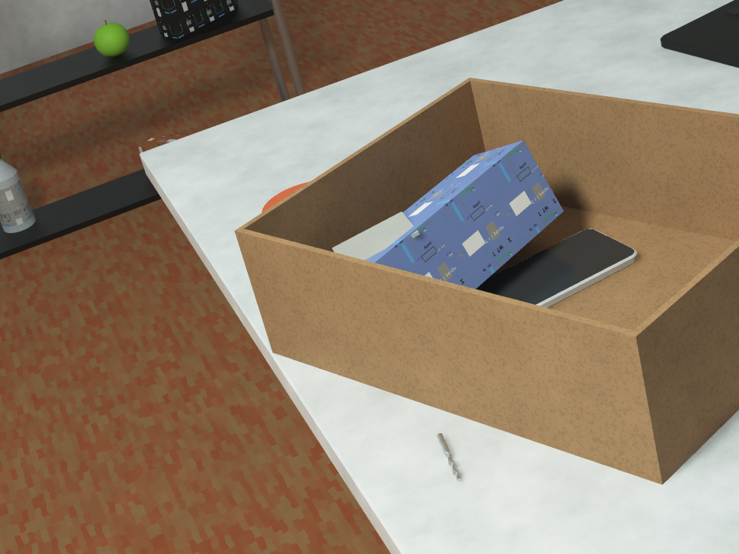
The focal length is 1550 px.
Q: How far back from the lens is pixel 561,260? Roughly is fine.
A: 1.3 m
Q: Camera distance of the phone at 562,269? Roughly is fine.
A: 1.3 m
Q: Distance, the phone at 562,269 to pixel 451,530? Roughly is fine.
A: 0.3 m
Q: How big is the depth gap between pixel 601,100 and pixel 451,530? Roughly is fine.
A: 0.3 m
